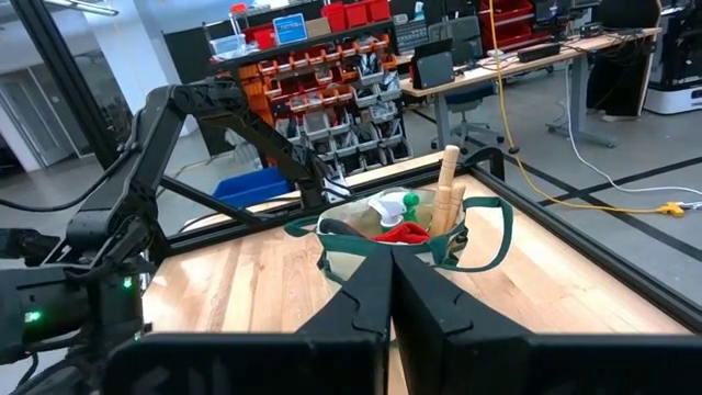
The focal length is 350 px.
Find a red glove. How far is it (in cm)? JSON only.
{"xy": [408, 234], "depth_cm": 39.2}
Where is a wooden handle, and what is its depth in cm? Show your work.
Location: (452, 151)
Edge pixels: (444, 186), (453, 146)
Size in the image = √((453 - 444)² + (186 - 146)²) = 41 px
Real size ≈ 4.9 cm
Depth = focal length · real size / size in the image = 350 · 4.9 / 41 = 41.8 cm
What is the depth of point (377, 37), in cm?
223.0
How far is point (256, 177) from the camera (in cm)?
267.8
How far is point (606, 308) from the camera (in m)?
0.410
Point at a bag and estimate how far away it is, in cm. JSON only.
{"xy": [347, 248], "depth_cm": 40.2}
